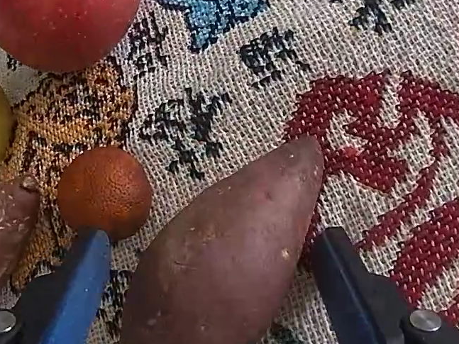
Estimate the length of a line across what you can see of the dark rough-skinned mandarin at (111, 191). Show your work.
Actual span ≈ 3.2 cm
Opposite edges: (59, 179), (152, 202)
Apparent span = √((152 - 59)² + (202 - 179)²) = 96 px
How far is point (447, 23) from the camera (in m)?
0.126
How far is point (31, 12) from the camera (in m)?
0.141
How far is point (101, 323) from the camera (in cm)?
14.3
